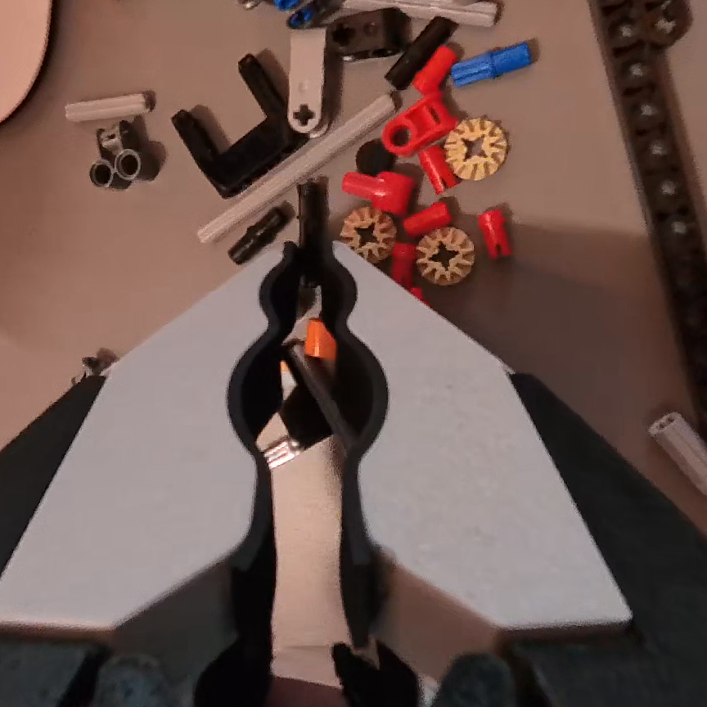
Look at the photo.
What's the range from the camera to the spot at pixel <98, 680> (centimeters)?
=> It's about 5.9 cm away.
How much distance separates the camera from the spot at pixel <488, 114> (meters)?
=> That's 0.140 m.
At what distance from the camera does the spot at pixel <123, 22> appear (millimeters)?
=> The spot at pixel <123, 22> sits about 157 mm away.
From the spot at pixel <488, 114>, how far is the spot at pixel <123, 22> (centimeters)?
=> Approximately 9.4 cm.
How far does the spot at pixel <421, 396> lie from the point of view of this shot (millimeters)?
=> Close to 92 mm.
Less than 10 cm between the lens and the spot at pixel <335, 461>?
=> no
